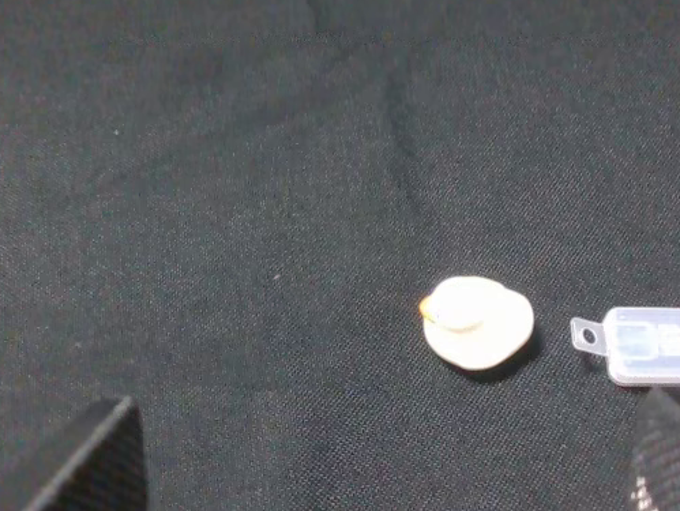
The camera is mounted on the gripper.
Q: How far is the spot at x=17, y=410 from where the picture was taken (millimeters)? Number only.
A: 390
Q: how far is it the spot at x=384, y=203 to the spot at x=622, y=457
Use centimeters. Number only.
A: 17
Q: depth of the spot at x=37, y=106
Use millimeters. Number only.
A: 488
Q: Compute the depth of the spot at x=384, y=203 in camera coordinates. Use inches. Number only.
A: 17
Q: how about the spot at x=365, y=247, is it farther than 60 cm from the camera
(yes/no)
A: no
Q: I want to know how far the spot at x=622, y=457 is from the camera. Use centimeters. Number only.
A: 37
